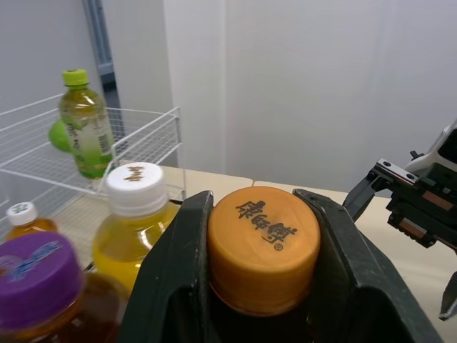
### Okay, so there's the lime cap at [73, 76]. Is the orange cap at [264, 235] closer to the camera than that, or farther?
Closer.

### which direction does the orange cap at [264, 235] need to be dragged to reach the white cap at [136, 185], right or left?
Left.

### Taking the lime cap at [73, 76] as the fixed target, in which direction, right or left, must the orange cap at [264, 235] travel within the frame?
Left.

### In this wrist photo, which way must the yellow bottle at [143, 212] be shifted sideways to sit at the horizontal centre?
Right.

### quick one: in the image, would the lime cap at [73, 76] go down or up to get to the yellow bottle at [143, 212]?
Down.

